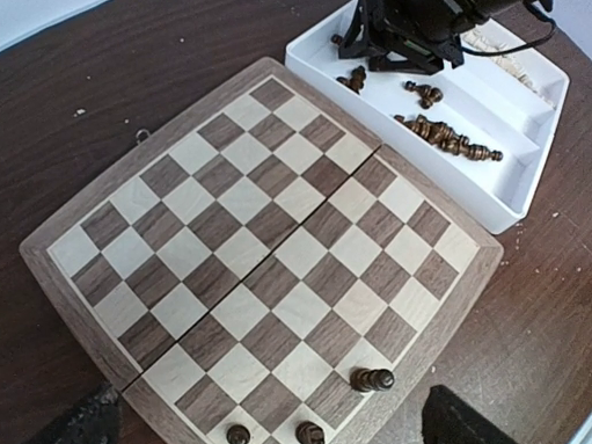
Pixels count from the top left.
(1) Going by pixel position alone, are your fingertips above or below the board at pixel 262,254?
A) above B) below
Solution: B
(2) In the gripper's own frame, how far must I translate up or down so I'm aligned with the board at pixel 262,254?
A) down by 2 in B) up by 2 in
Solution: A
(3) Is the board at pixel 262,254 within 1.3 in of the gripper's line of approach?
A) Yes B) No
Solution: B
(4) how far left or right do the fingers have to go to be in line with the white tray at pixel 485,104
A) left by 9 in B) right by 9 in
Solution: B
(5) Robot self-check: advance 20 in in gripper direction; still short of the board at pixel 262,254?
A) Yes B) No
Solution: B
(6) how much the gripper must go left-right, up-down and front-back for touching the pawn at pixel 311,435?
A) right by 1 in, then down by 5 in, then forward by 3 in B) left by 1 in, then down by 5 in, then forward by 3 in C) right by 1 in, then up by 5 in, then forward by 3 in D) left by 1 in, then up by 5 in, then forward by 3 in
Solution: A
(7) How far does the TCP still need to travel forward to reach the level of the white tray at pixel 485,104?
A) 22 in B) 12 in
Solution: B
